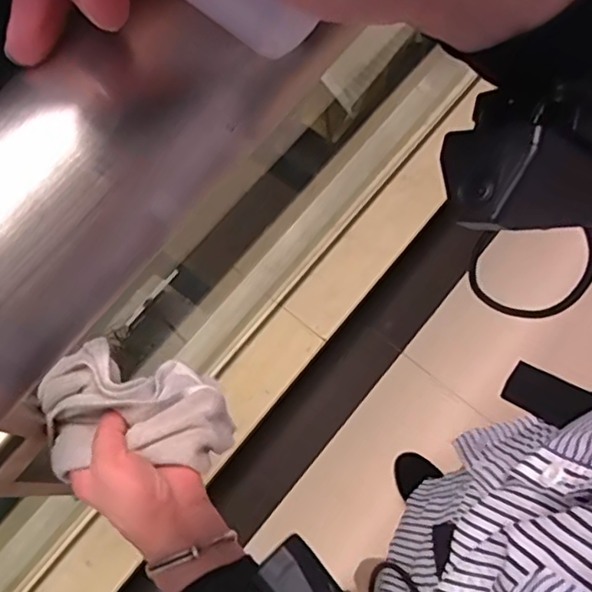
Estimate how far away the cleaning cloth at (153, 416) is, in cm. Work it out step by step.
Opposite edges: (41, 410), (229, 410)
Actual size ≈ 13.9 cm
Apparent size = 229 - 41 = 188 px
Focal length ≈ 600 px
Depth = focal length · actual size / apparent size = 600 · 13.9 / 188 = 44.4 cm
